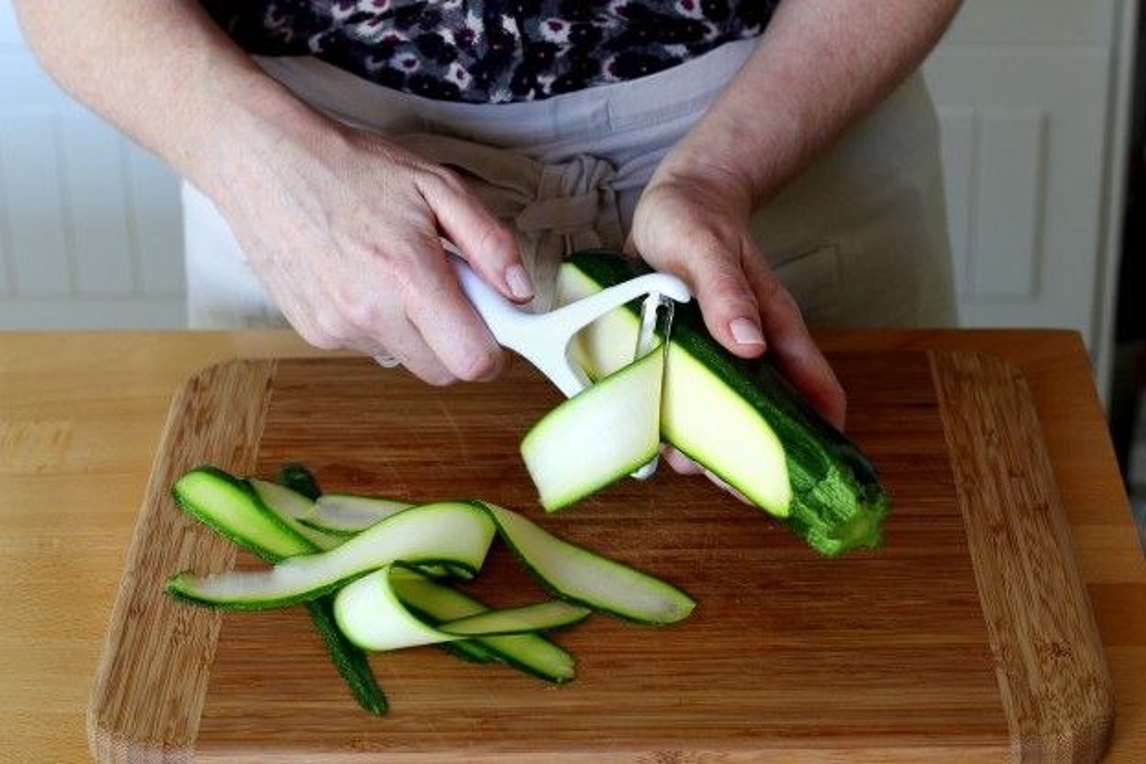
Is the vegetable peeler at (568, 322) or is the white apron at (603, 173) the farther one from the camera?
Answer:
My answer is the white apron.
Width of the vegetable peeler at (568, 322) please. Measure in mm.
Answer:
It measures about 73 millimetres.
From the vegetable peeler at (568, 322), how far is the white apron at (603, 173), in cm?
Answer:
Close to 20.2 centimetres.
